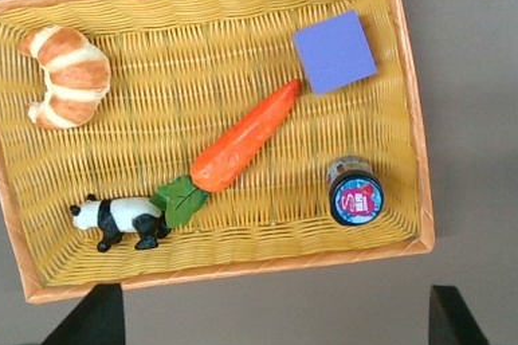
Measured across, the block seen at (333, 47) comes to 6.0 centimeters.
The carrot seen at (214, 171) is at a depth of 49.5 centimeters.
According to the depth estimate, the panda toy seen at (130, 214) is 51.0 centimeters from the camera.
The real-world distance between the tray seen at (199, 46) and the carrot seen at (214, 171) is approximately 12.9 centimeters.
